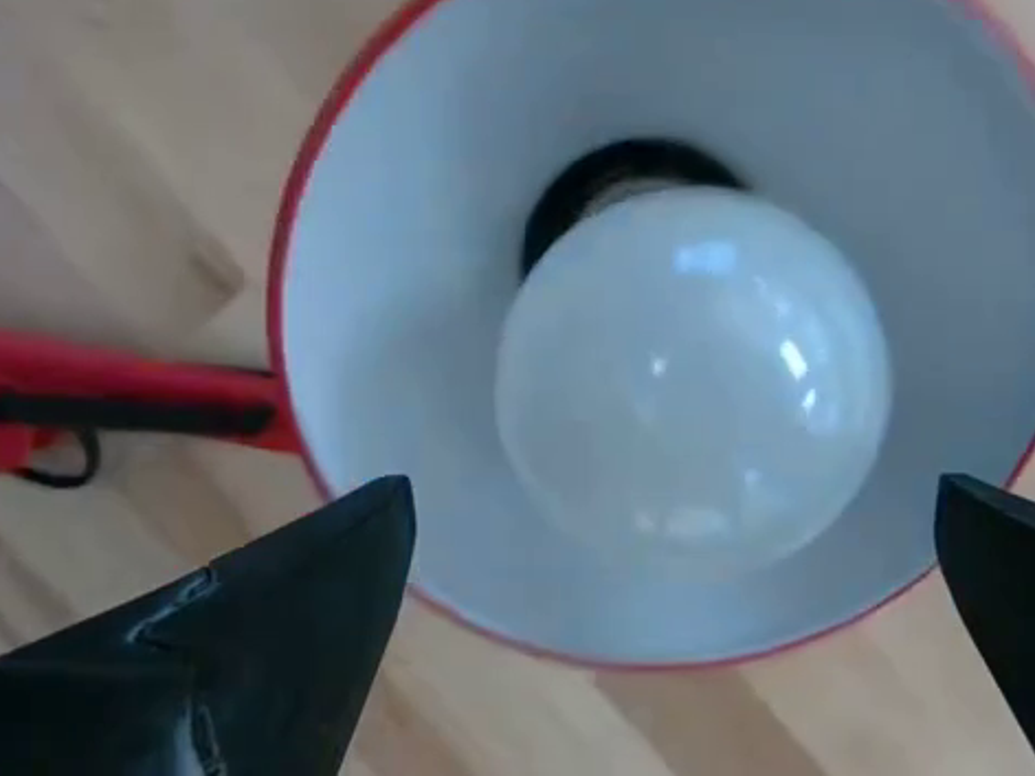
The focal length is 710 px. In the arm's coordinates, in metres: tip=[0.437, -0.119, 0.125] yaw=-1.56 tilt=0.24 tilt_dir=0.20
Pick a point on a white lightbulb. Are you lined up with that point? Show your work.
White lightbulb: at (695, 403)
Where the gripper would land: (675, 502)
Offset right in the picture ≈ 0.001 m
Offset up in the picture ≈ 0.016 m
Picture right, in the arm's axes = (cos(yaw), sin(yaw)) = (cos(-1.56), sin(-1.56)) = (0.011, -1.000)
Picture up, in the arm's axes = (-sin(yaw), cos(yaw)) = (1.000, 0.011)
Move = offset right · picture right + offset up · picture up = 0.001 · (0.011, -1.000) + 0.016 · (1.000, 0.011) = (0.016, -0.001) m
Goal = tip + move = (0.437, -0.119) + (0.016, -0.001) = (0.453, -0.120) m
Length of the move = √(0.016² + (-0.001)²) = 0.016 m
Lined up (within 0.02 m)? 0.016 < 0.02, so yes
